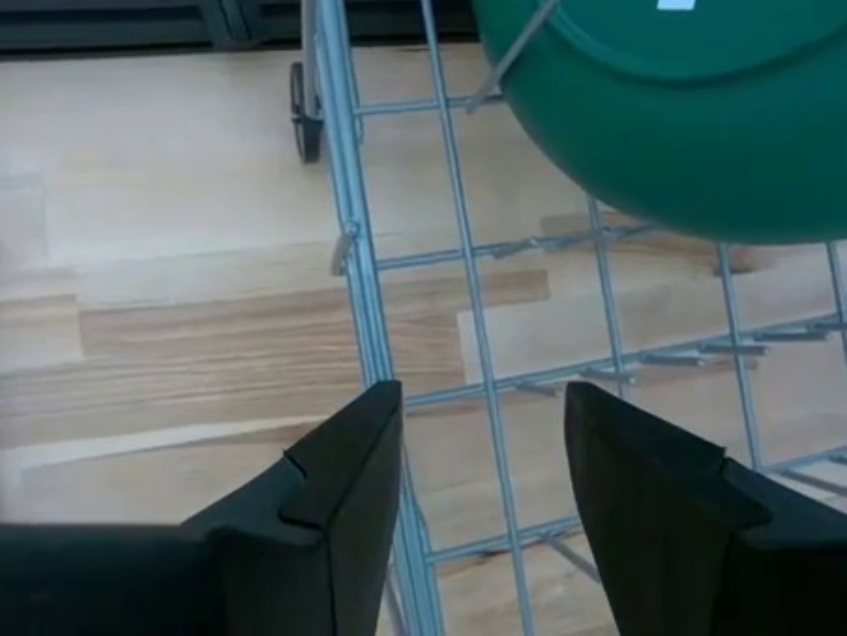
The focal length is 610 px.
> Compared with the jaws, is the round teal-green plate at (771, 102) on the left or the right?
right
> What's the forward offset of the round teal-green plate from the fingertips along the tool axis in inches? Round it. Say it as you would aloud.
three inches
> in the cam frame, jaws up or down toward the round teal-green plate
up
